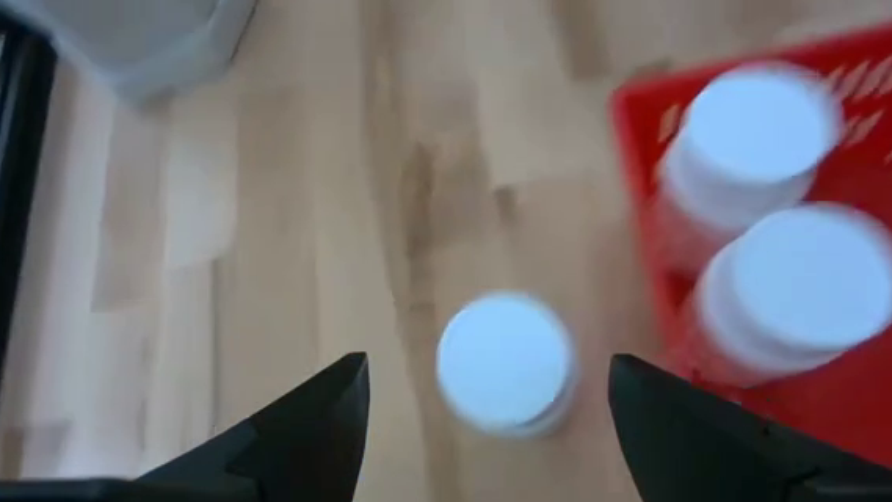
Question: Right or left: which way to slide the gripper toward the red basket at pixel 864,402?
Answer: right

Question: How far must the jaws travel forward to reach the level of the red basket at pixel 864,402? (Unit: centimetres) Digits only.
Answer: 5.1

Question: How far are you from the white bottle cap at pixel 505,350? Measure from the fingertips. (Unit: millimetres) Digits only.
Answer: 26

